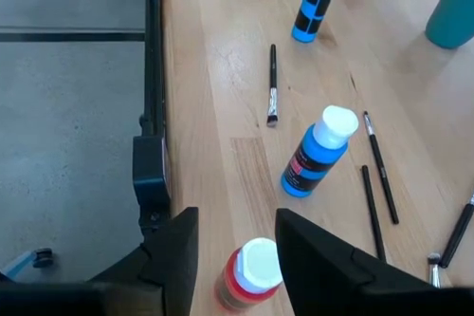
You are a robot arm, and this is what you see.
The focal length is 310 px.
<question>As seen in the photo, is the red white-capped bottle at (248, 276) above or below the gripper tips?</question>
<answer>below</answer>
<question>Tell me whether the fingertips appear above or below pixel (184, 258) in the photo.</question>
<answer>above</answer>
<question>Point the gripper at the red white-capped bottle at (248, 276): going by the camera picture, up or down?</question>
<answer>down</answer>
